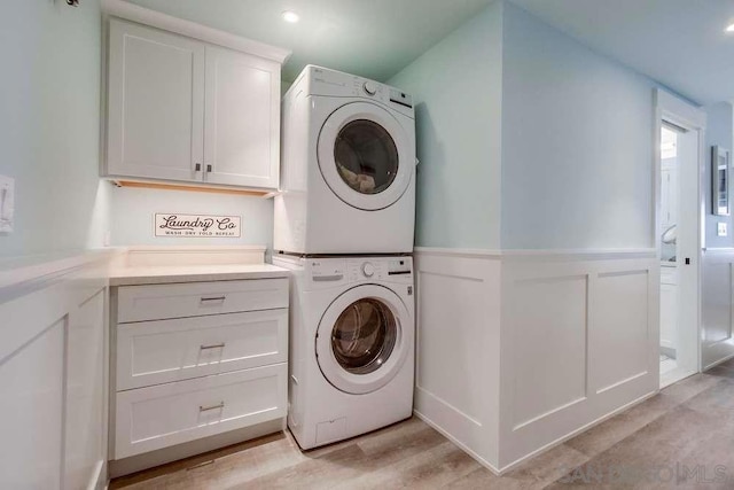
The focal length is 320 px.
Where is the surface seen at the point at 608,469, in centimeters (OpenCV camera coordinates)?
(116, 108, 155)

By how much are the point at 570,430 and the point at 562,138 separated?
64.4 inches

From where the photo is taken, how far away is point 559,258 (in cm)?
175

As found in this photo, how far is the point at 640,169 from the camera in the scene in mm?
2223

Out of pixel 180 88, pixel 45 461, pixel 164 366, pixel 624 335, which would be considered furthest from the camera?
pixel 624 335

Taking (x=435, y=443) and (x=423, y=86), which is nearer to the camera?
(x=435, y=443)

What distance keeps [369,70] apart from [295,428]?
236 cm

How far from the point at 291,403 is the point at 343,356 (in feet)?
1.25

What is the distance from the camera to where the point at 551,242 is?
5.73 ft

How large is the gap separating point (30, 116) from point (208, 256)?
4.88ft

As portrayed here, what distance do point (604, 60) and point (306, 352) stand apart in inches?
99.1

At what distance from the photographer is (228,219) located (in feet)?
7.52

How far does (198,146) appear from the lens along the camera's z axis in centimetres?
185

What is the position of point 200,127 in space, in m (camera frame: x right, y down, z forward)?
(-0.96, -0.67, 1.84)

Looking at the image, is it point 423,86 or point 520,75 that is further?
point 423,86

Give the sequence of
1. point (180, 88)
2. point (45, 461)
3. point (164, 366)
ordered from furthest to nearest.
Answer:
point (180, 88) → point (164, 366) → point (45, 461)

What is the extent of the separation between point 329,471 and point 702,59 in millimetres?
3309

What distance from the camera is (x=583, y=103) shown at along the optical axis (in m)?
1.90

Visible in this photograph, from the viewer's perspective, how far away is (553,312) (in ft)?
5.73

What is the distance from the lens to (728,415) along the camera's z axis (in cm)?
202

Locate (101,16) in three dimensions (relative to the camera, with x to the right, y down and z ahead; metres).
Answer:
(-1.33, -1.15, 1.62)

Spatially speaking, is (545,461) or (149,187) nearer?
(545,461)

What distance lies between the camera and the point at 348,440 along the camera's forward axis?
5.83ft
